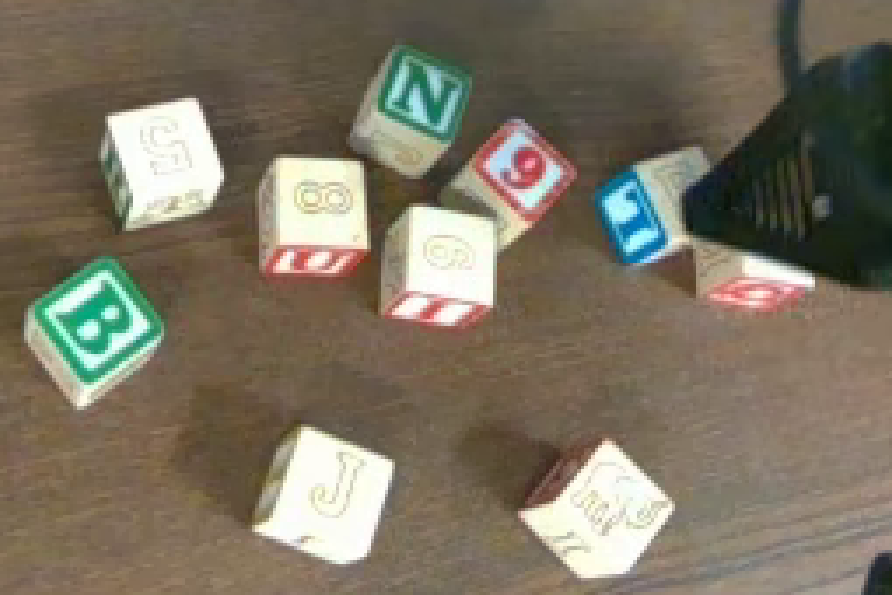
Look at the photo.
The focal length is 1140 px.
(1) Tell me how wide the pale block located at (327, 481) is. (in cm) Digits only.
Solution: 3.4
